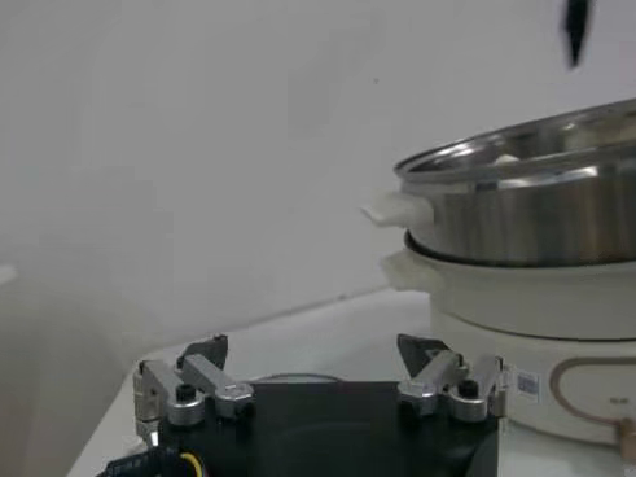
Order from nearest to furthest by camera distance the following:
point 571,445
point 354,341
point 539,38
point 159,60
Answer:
point 571,445 → point 354,341 → point 159,60 → point 539,38

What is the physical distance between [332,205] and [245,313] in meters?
0.23

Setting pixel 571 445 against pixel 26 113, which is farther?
pixel 26 113

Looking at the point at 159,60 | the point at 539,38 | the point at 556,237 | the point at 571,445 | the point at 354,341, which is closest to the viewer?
the point at 556,237

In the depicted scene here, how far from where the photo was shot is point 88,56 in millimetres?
607

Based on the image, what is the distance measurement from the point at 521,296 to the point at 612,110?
0.29 metres

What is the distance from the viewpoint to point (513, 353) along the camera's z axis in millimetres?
332

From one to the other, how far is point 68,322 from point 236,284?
0.29 meters

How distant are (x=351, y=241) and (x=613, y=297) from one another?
1.466ft

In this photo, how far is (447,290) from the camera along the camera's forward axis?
1.195ft

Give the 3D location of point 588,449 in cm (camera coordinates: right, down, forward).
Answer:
(19.7, 15.4, 32.2)

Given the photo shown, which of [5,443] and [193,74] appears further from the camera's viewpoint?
[5,443]

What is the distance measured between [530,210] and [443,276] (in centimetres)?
9.3

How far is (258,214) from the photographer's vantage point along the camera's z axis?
683 mm

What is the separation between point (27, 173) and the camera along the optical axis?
0.63m

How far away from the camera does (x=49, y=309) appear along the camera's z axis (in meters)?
0.68

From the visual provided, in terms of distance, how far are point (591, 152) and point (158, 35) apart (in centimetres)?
58.0

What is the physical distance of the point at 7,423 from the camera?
70.8 centimetres

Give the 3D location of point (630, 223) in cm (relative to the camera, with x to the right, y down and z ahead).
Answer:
(18.6, -0.9, 26.8)

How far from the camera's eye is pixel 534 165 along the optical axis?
0.28 meters

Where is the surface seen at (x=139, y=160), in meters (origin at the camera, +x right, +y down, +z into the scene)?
(-0.278, -0.121, 0.645)

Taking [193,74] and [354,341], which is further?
[193,74]

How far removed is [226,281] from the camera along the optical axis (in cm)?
70.1
